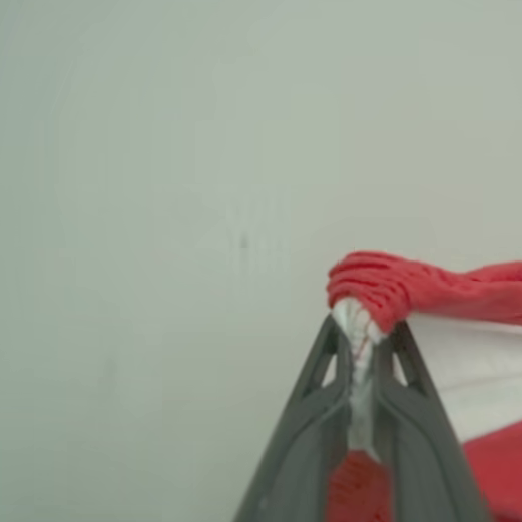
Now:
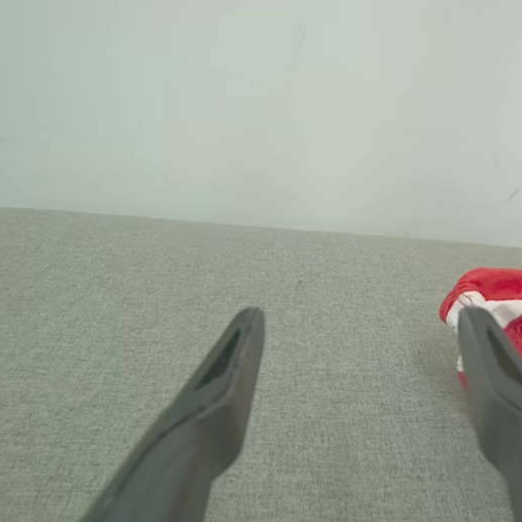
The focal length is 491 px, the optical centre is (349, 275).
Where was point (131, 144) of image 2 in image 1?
out of view
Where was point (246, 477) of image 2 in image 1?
out of view
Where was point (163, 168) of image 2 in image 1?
out of view
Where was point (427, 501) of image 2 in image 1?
out of view
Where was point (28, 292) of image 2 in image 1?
out of view
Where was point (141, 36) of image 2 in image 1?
out of view
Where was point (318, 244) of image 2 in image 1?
out of view
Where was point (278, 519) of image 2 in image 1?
out of view
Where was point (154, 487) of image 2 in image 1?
on the gripper
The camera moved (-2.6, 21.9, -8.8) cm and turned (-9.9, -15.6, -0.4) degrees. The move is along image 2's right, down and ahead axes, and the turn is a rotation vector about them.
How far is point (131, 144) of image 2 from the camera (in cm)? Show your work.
Same point in image 1: out of view, so can't triangulate
Depth by eye ≈ 48.7 cm
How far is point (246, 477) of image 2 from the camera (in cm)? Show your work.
Same point in image 1: out of view, so can't triangulate
Depth by eye ≈ 18.3 cm
